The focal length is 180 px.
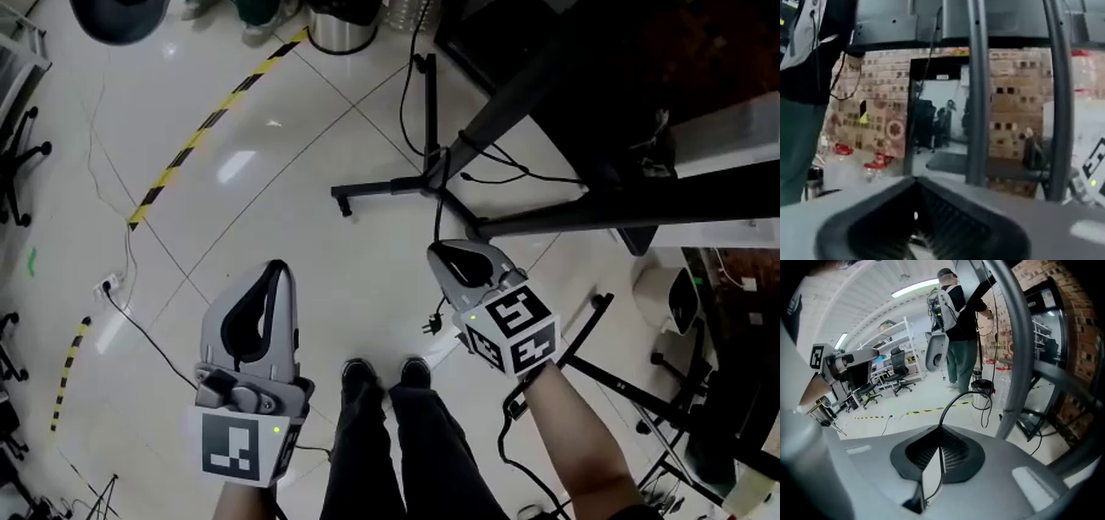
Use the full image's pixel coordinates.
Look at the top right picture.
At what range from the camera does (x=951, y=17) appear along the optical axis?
18.25 inches

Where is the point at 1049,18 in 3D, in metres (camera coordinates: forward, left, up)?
(0.359, -0.272, 0.252)

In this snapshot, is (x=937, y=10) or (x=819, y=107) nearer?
(x=937, y=10)

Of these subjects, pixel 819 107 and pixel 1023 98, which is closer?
pixel 819 107

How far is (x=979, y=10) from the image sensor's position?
378mm

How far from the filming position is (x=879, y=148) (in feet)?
2.852

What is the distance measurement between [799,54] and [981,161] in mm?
640

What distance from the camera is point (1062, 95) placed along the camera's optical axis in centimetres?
37.2

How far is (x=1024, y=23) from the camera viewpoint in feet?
1.336

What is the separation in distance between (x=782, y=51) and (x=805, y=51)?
0.086m

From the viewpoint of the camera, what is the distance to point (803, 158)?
2.074 feet

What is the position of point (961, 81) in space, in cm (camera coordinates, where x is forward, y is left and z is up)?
(77.3, -9.0, 21.0)

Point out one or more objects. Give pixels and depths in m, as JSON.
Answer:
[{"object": "backpack", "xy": [799, 51], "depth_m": 0.426}]

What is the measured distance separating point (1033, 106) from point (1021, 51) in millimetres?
361

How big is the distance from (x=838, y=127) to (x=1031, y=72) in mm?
1229

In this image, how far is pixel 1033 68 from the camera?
1.064m

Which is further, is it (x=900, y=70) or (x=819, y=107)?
(x=900, y=70)

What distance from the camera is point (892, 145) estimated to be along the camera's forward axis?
85.3 centimetres
